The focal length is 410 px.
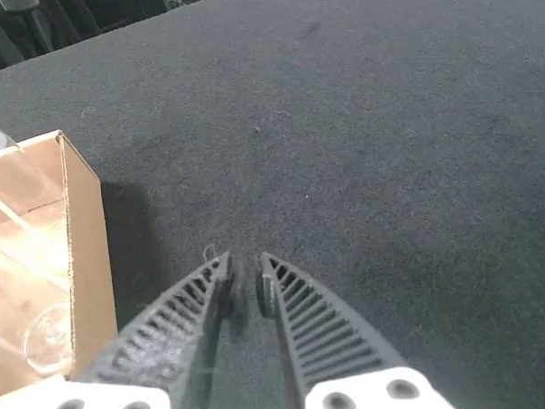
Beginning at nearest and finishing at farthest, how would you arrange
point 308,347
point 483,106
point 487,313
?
point 308,347 < point 487,313 < point 483,106

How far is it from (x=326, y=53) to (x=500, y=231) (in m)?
0.171

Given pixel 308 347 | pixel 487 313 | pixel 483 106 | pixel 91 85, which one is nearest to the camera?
pixel 308 347

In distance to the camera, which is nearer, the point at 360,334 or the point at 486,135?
the point at 360,334

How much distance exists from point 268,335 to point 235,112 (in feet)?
0.502

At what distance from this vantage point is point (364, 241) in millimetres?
218

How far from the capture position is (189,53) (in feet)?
1.058

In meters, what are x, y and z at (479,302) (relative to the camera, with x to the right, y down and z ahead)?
(0.097, 0.046, 0.194)

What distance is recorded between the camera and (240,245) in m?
0.228

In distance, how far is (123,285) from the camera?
22.7 cm

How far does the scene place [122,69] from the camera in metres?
0.326

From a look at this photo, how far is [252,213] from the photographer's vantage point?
9.36 inches

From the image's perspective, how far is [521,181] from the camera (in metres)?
0.221

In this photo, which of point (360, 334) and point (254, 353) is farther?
point (254, 353)

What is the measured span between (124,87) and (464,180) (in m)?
0.249

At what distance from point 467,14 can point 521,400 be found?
0.256 metres

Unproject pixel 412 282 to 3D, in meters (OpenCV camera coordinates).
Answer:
(0.069, 0.038, 0.203)

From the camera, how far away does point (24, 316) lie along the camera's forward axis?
0.222 metres

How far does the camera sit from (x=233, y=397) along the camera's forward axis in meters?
0.190

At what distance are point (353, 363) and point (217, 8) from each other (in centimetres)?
33.6

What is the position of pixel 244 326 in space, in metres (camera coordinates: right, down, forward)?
(-0.013, 0.060, 0.201)

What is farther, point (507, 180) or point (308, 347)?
point (507, 180)
